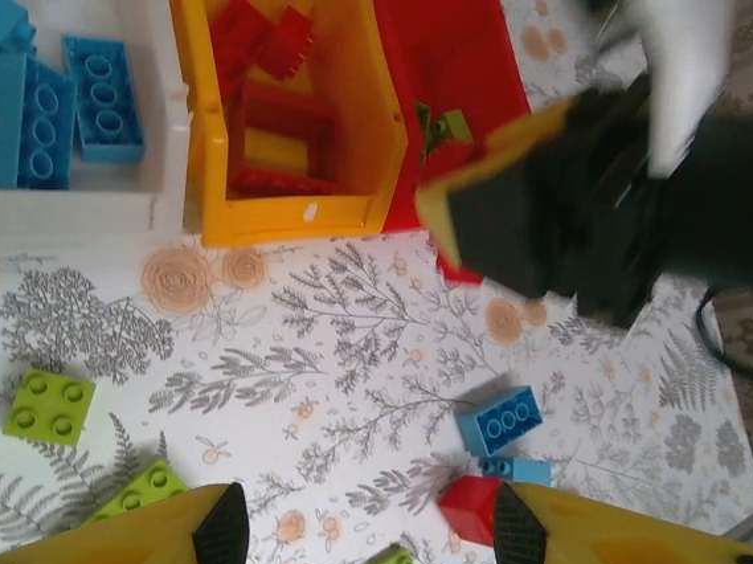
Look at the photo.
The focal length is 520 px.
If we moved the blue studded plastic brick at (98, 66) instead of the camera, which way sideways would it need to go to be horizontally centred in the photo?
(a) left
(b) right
(b)
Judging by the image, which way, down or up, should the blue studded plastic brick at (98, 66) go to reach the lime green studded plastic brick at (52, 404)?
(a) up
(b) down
(b)
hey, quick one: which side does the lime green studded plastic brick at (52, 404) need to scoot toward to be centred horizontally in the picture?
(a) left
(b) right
(b)
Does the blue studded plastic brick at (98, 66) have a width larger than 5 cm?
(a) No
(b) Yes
(a)
